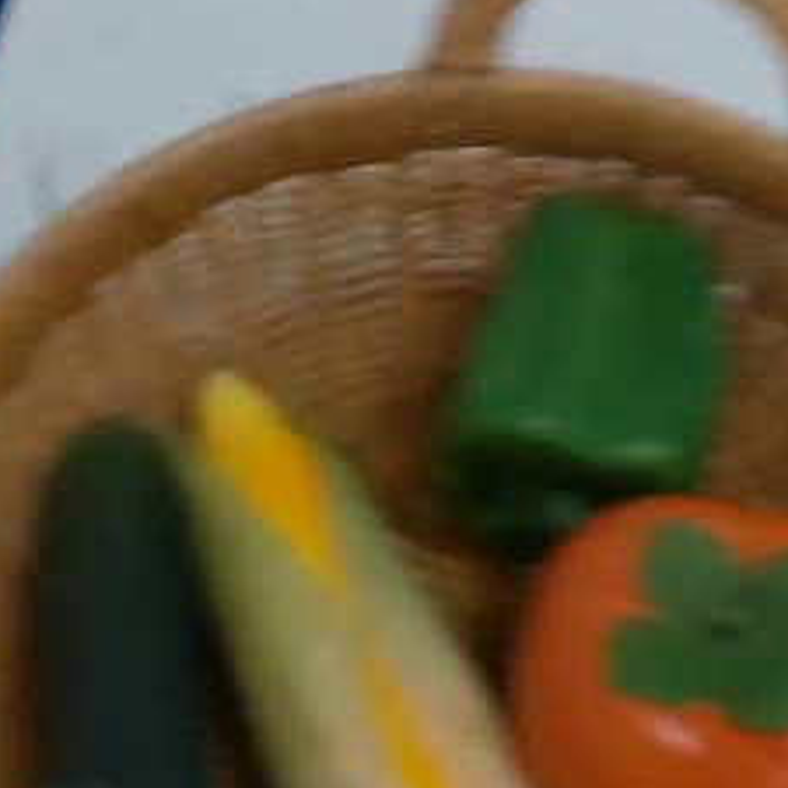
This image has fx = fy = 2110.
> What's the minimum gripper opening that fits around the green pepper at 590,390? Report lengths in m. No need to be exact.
approx. 0.06 m
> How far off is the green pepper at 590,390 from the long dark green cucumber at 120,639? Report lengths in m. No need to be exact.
approx. 0.12 m
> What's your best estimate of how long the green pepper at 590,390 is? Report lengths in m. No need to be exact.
approx. 0.08 m
